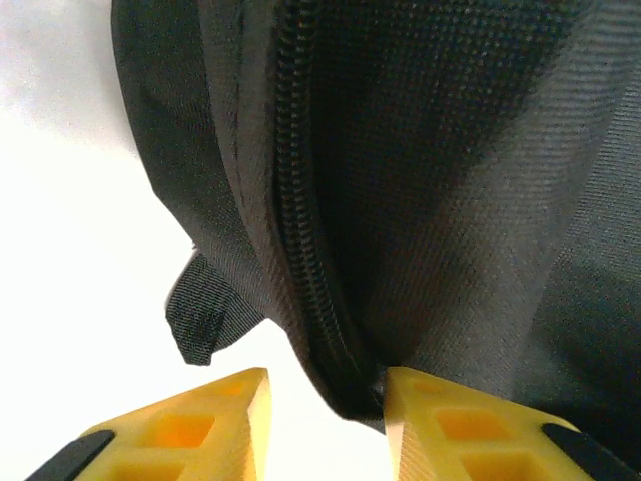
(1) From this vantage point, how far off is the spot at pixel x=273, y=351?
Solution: About 203 mm.
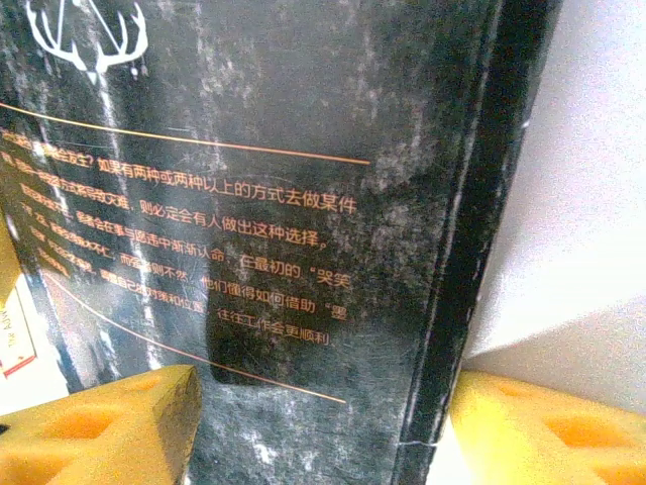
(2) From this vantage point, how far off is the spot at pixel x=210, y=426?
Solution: About 110 mm.
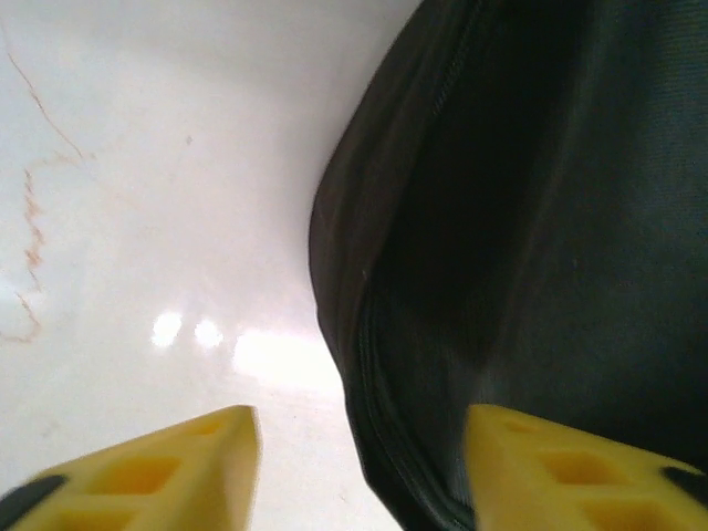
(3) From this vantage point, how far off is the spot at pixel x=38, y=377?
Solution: About 223 mm.
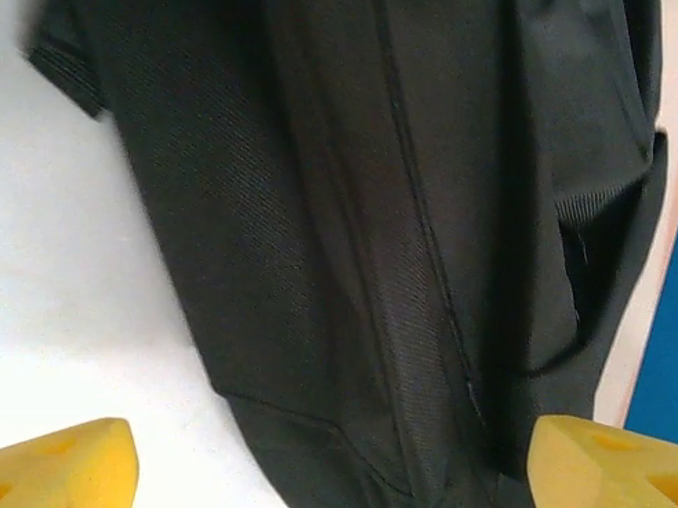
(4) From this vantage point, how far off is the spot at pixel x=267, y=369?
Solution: About 187 mm.
